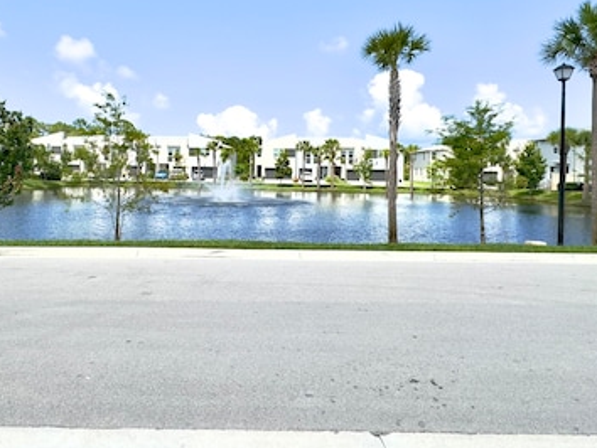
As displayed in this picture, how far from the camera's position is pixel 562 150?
19916mm

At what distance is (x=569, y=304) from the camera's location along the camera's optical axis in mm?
8758

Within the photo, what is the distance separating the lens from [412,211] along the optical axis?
4001 centimetres

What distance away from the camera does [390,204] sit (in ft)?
61.5

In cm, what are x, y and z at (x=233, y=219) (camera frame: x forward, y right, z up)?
(3020, -388, 33)

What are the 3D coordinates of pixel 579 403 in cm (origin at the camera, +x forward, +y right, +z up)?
(485, 228, -145)

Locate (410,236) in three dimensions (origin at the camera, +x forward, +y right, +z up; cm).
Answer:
(2464, 496, -44)

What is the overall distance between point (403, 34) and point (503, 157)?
7222 millimetres

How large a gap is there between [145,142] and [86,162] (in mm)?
2631

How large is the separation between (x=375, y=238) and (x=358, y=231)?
2.30 meters

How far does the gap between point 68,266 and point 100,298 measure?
3.59 meters

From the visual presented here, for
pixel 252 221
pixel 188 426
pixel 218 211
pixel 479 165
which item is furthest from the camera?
pixel 218 211

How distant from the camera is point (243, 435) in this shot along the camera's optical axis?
386 centimetres

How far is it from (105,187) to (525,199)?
54.8 meters

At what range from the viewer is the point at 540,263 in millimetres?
13440

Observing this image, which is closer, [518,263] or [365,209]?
[518,263]

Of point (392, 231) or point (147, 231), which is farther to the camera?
point (147, 231)

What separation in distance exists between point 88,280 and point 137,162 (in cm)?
1058

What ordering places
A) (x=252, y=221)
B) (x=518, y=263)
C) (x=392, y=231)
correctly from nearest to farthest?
(x=518, y=263) < (x=392, y=231) < (x=252, y=221)

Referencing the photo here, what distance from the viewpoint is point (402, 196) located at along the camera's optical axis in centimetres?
6544

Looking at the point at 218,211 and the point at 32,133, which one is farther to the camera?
the point at 218,211

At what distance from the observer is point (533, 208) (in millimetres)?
49511

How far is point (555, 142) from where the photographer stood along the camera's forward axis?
72490mm
